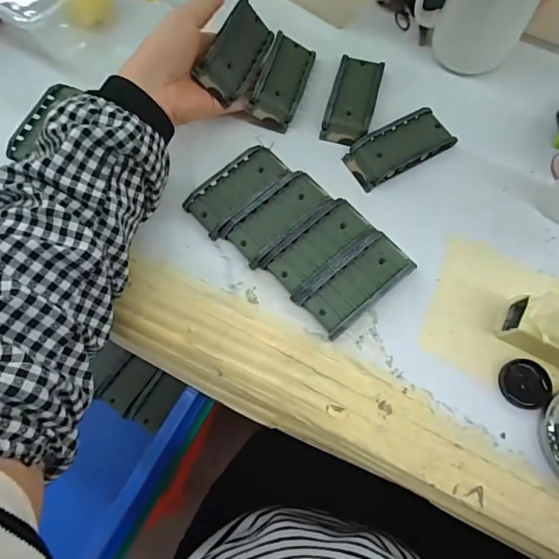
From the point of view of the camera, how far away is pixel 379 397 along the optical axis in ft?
0.963

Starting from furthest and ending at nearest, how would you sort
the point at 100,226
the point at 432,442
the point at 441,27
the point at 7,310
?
the point at 441,27
the point at 432,442
the point at 100,226
the point at 7,310

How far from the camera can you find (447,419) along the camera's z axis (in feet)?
0.950

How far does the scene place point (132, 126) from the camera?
0.258 meters

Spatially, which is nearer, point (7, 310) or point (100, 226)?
point (7, 310)

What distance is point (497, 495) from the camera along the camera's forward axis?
0.900 feet

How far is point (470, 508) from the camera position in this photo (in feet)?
0.888

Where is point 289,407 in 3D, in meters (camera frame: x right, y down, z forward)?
(0.007, 0.097, 0.289)

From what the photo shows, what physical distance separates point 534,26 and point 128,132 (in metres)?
0.415

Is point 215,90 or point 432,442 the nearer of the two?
point 432,442

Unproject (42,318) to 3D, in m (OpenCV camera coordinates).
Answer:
(-0.135, 0.022, 0.215)

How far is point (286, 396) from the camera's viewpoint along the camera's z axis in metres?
0.288

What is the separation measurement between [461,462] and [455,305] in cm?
11.6

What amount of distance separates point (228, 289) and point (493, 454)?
23.5 centimetres

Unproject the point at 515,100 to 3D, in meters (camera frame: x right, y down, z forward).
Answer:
(0.232, -0.176, 0.378)

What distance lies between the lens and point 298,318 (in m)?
0.314

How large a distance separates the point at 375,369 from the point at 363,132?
0.213 meters

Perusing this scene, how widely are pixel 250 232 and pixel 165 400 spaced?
0.827ft

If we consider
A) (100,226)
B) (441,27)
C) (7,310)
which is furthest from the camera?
(441,27)

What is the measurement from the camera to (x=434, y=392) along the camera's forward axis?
29.6 cm

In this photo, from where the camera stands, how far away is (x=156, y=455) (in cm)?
38.2

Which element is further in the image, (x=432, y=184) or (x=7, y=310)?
(x=432, y=184)

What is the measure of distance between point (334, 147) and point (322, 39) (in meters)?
0.132
